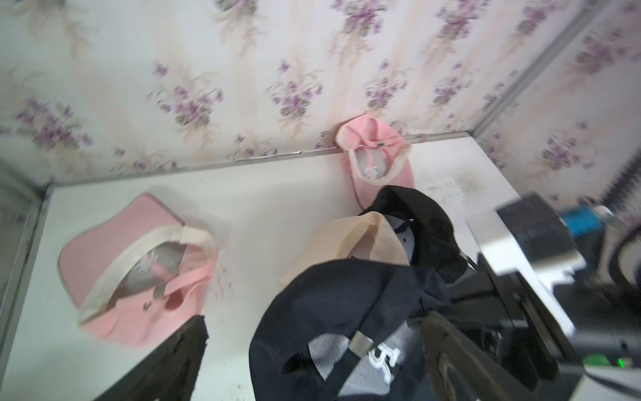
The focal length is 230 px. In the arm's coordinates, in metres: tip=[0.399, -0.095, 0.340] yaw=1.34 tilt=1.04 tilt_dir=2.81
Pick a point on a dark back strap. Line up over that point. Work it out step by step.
Dark back strap: at (341, 371)
Spot straight below the gripper: (292, 338)
Error right in the image ~ 0.046 m
Error up in the image ~ -0.023 m
Image right, in the arm's axes = (cos(yaw), sin(yaw)) = (cos(1.34), sin(1.34)) = (0.229, 0.973)
Image up, in the arm's axes = (-sin(yaw), cos(yaw)) = (-0.973, 0.229)
Move = error right * image right + error up * image up = 0.046 * (0.229, 0.973) + (-0.023) * (-0.973, 0.229) = (0.033, 0.039) m
New position = tip + move = (0.399, -0.095) + (0.033, 0.039) = (0.432, -0.056) m
Length of the move = sqrt(0.033**2 + 0.039**2) = 0.051 m
Lined up before the move (within 0.02 m)? 0.051 >= 0.02, so no
